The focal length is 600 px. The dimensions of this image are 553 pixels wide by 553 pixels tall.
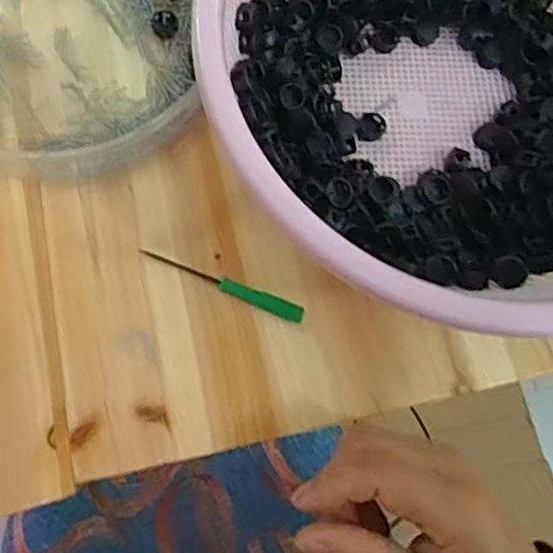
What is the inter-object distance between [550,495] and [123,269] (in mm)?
1019

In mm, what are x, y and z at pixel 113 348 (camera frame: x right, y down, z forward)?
(-91, 36, 340)

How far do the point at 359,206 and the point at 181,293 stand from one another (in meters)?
0.111

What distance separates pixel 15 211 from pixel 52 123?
5.7 centimetres

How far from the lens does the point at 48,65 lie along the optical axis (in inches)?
13.69

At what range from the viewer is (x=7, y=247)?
13.30 inches

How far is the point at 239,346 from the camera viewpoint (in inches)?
13.75

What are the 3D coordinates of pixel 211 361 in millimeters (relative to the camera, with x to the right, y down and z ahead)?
(-37, 43, 347)

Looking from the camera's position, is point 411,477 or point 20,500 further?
point 20,500

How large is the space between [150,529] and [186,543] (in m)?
0.034

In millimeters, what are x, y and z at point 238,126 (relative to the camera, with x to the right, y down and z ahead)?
(-17, -67, 259)

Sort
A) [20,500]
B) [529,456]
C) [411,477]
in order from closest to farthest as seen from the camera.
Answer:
[411,477] → [20,500] → [529,456]

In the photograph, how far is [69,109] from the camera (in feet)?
1.137

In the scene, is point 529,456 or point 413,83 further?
point 529,456

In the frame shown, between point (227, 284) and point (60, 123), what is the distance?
0.140m

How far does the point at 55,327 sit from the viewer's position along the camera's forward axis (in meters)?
0.336

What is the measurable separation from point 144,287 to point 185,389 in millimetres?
58

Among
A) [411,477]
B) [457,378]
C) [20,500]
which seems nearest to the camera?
[411,477]

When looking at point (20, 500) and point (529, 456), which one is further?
point (529, 456)

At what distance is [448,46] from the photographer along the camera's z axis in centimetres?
38.8

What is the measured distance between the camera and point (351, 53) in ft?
1.227

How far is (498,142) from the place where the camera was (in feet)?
1.214

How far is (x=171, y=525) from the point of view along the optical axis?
593 millimetres
